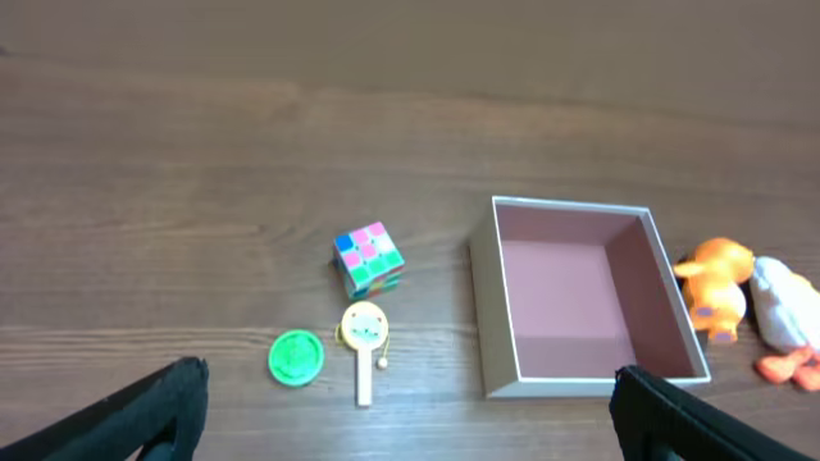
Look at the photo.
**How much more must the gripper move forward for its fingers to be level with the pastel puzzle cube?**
Around 29.8 centimetres

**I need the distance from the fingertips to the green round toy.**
Around 33.9 centimetres

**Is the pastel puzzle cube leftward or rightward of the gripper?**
Left

